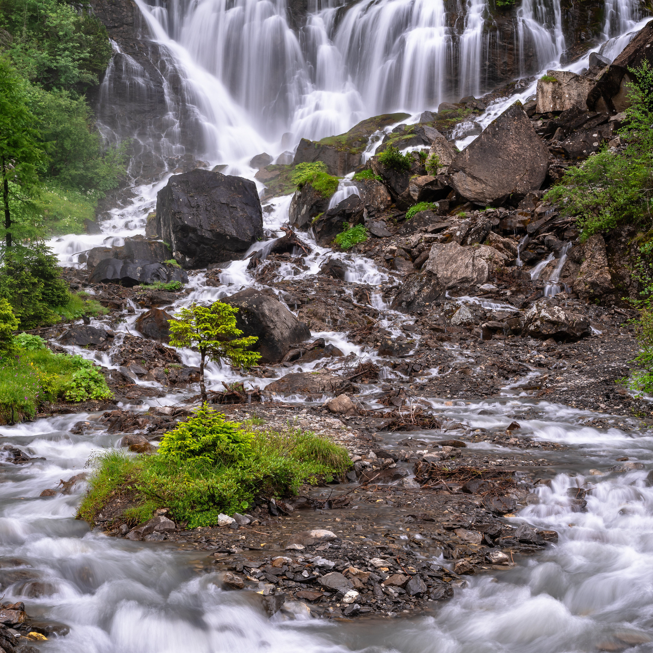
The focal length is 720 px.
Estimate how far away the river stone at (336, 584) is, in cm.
648.4
